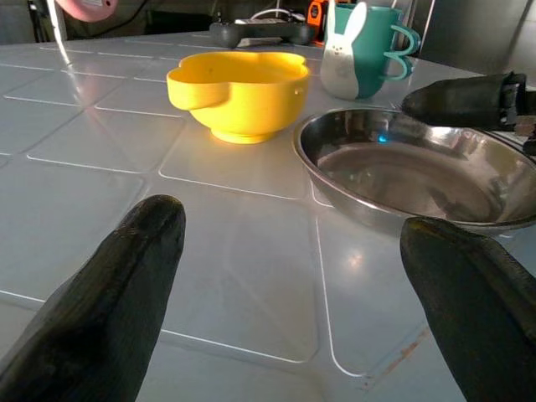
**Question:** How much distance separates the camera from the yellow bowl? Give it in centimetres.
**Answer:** 23.9cm

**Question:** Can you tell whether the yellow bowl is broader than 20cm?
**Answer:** no

